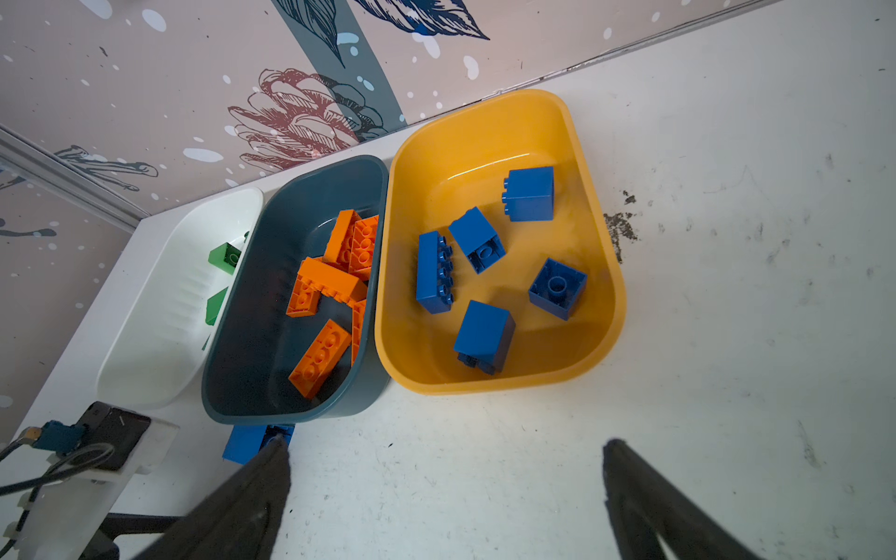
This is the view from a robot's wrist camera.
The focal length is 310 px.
After mirroring the image horizontally, which of the two has the larger x coordinate, the orange brick located at (331, 343) or the blue brick located at (558, 286)?
The orange brick
Which way does the orange brick located at (331, 343) slide in the picture if it's pulled toward the blue lego located at (474, 234), left or right?
Right
